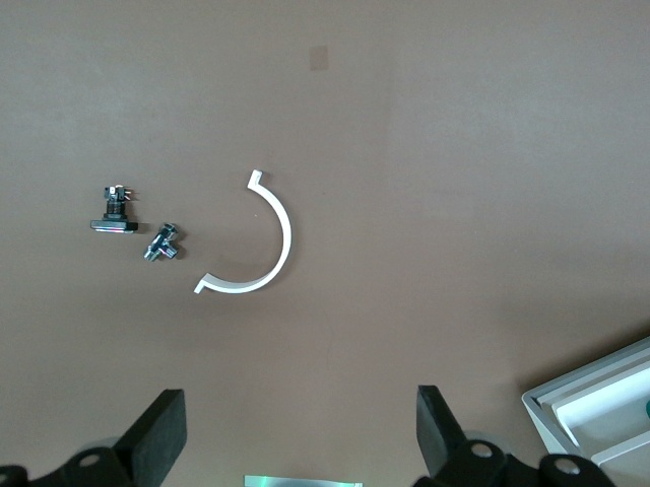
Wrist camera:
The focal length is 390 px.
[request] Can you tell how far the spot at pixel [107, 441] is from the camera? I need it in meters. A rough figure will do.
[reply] 0.63
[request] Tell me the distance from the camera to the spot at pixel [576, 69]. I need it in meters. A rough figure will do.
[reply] 0.50
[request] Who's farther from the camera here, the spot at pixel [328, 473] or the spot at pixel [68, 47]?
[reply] spot at pixel [328, 473]
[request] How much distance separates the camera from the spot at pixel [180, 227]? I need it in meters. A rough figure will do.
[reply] 0.56
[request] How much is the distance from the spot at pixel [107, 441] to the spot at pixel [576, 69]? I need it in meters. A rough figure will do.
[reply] 0.88
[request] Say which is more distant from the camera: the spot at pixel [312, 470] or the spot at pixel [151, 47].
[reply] spot at pixel [312, 470]
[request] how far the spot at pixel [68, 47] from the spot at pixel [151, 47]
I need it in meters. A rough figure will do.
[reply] 0.11
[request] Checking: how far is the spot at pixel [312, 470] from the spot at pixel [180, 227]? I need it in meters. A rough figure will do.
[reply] 0.44
